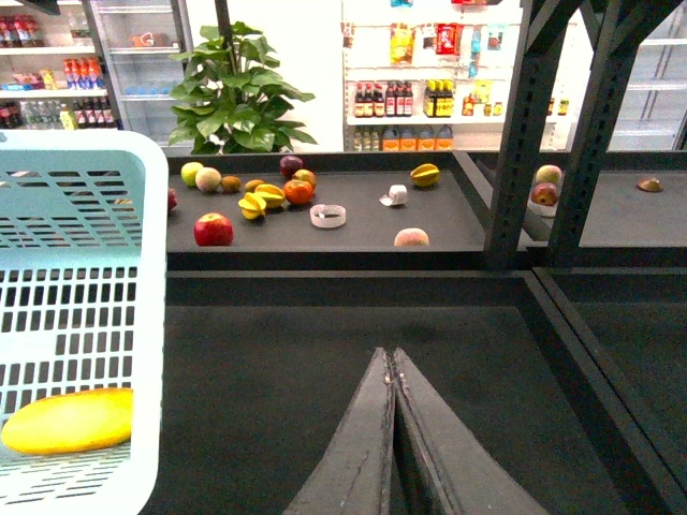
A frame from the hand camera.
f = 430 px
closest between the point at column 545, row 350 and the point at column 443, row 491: the point at column 443, row 491
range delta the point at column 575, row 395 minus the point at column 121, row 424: 21.5 centimetres
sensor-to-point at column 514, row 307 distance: 81.9 centimetres
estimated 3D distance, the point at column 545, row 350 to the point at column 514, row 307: 12.7 centimetres
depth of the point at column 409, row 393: 8.1 centimetres
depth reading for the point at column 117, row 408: 40.4 centimetres
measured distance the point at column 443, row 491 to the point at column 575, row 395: 65.6 centimetres
